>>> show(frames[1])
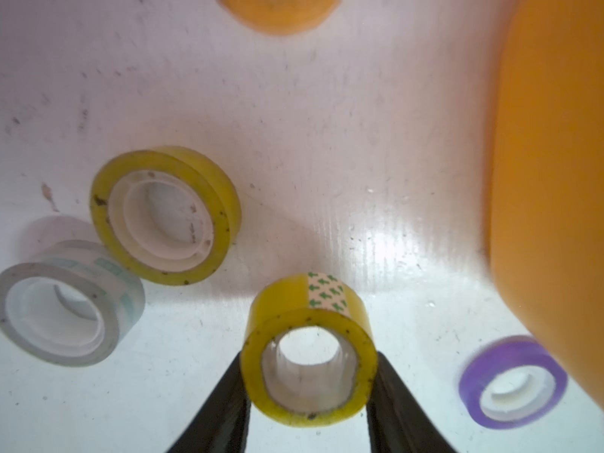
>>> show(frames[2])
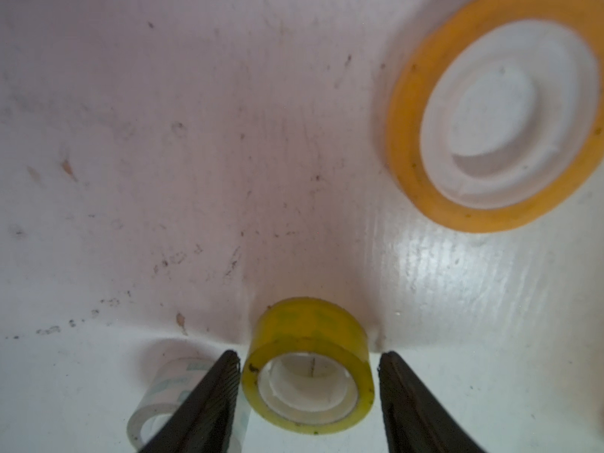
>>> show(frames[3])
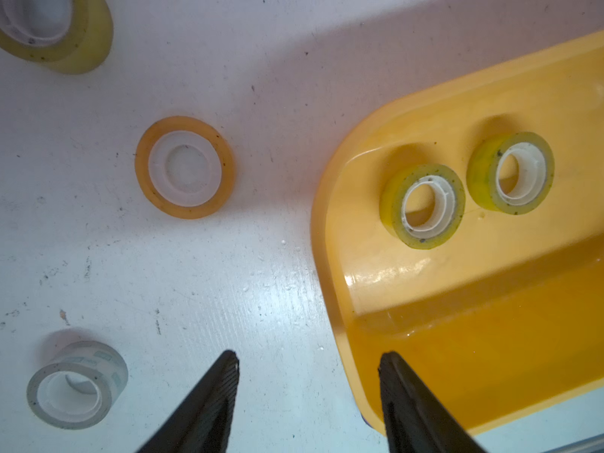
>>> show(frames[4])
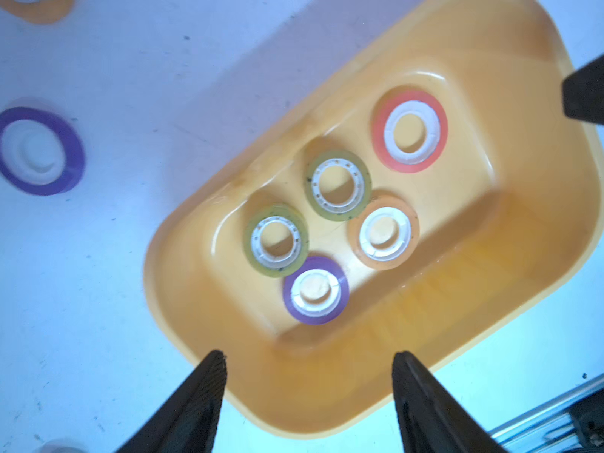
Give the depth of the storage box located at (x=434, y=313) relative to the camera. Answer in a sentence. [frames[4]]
The storage box located at (x=434, y=313) appears at a camera distance of 17.6 centimetres.
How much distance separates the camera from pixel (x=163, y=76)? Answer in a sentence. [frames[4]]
Pixel (x=163, y=76) lies at roughly 17.1 centimetres from the camera.
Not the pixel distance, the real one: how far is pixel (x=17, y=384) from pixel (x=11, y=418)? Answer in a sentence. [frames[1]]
The direct distance between pixel (x=17, y=384) and pixel (x=11, y=418) works out to 2.7 centimetres.
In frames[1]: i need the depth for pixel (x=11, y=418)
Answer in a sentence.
The distance from the camera to pixel (x=11, y=418) comes out to 14.4 centimetres.
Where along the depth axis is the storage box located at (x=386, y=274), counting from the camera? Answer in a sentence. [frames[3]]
From where the picture was taken, the storage box located at (x=386, y=274) is about 18.0 centimetres away.
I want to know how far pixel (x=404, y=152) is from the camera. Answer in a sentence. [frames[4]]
The distance from the camera to pixel (x=404, y=152) comes out to 18.6 centimetres.
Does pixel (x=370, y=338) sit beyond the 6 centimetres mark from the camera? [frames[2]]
yep
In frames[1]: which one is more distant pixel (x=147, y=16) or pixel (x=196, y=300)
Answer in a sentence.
Between pixel (x=147, y=16) and pixel (x=196, y=300), the more distant from the lens is pixel (x=196, y=300).
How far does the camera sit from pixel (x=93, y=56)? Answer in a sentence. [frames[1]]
The distance from the camera to pixel (x=93, y=56) comes out to 8.6 centimetres.
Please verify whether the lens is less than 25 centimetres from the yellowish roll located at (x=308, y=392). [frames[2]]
yep
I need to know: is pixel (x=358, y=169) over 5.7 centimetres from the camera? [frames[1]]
yep
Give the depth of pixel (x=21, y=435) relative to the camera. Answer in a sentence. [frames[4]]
Pixel (x=21, y=435) lies at roughly 23.5 centimetres from the camera.
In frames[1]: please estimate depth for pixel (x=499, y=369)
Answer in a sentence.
Pixel (x=499, y=369) lies at roughly 12.8 centimetres from the camera.
